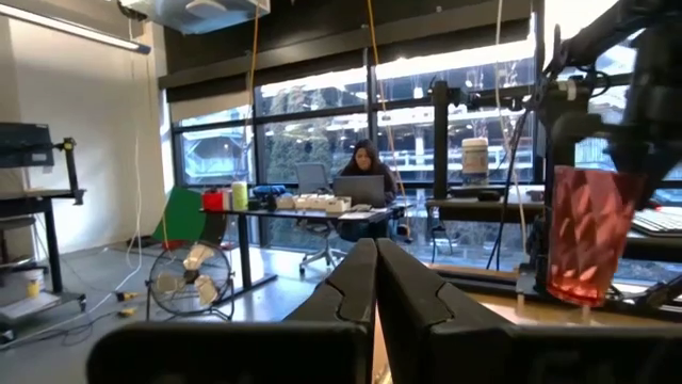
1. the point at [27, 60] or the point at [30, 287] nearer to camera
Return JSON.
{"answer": "point at [30, 287]"}
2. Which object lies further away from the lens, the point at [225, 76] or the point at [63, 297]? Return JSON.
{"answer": "point at [225, 76]"}
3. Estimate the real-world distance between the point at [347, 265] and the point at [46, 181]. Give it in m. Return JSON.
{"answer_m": 3.48}
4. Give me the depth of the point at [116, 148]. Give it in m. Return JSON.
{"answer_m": 3.90}
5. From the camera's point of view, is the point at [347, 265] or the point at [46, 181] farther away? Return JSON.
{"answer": "point at [46, 181]"}
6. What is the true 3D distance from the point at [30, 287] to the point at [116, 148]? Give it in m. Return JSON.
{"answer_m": 1.79}
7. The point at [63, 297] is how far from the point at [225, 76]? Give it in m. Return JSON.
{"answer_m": 2.59}
